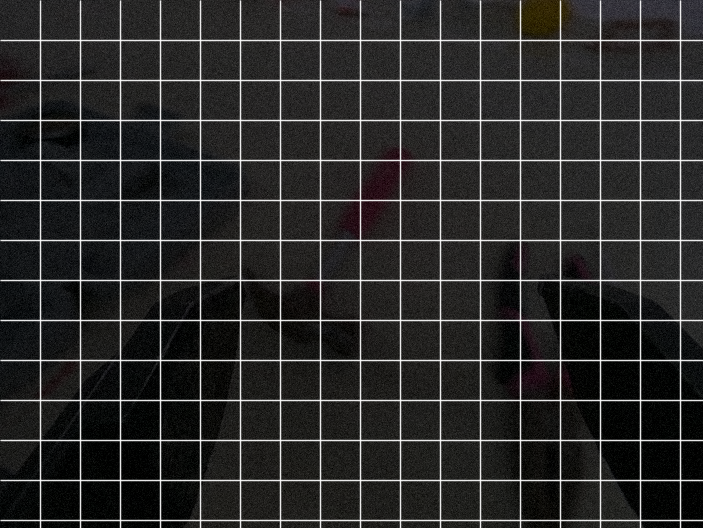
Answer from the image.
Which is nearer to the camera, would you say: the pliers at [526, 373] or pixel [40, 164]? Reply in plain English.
Of the pliers at [526, 373] and pixel [40, 164], the camera is closer to the pliers at [526, 373].

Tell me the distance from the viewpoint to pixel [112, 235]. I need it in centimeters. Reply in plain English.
Pixel [112, 235] appears at a camera distance of 24.6 centimetres.

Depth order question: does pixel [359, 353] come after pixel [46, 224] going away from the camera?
No.

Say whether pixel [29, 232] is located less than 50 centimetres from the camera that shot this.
Yes.

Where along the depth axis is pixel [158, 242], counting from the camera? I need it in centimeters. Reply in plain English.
The camera is separated from pixel [158, 242] by 23.2 centimetres.

